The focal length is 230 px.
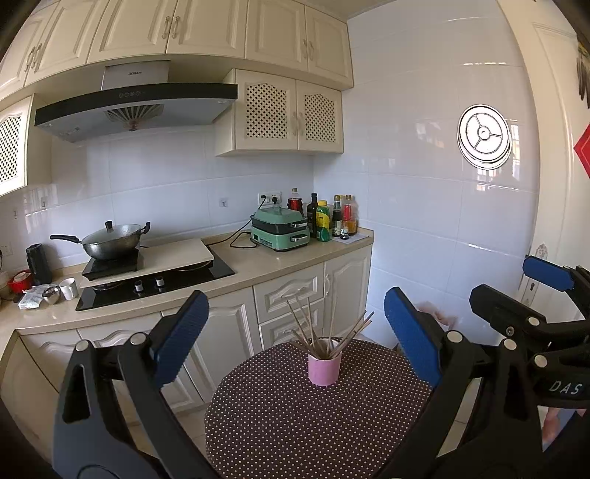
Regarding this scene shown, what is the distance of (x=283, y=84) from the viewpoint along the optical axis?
3.520ft

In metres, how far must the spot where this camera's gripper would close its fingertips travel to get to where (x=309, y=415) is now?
0.457

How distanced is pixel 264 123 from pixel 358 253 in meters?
0.895

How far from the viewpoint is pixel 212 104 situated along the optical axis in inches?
31.66

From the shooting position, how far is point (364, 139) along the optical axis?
1.269 m

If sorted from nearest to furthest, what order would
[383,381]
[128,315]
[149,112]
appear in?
[383,381] < [128,315] < [149,112]

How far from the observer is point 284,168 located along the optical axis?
1554 millimetres

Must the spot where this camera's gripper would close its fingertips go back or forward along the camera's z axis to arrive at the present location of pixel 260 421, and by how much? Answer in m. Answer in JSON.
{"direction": "forward", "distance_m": 0.233}

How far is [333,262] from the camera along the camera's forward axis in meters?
1.186

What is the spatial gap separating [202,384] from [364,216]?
1.336 meters

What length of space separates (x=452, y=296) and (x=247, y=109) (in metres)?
1.420

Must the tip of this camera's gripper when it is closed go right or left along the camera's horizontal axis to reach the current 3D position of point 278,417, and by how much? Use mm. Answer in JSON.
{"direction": "left", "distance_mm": 38}

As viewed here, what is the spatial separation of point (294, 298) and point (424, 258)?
0.726m

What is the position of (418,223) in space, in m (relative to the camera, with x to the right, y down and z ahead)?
(0.655, -0.028, 1.087)

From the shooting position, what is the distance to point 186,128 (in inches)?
43.86

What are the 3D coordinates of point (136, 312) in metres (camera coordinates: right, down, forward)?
(-0.578, 0.303, 0.638)

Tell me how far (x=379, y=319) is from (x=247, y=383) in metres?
1.175

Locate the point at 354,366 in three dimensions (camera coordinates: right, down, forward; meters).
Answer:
(0.161, 0.375, 0.524)

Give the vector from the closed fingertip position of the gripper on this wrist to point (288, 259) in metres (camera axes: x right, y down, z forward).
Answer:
(-0.034, 0.109, 0.955)

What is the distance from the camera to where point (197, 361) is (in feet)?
2.677

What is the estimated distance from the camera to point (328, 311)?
1247 millimetres

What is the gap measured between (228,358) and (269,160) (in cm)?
121.5

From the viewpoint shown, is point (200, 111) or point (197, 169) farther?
point (197, 169)

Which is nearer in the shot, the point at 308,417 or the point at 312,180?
the point at 308,417

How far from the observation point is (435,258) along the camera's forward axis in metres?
1.024

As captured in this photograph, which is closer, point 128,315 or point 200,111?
point 128,315

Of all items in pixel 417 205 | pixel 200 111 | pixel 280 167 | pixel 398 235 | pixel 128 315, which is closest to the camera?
pixel 128 315
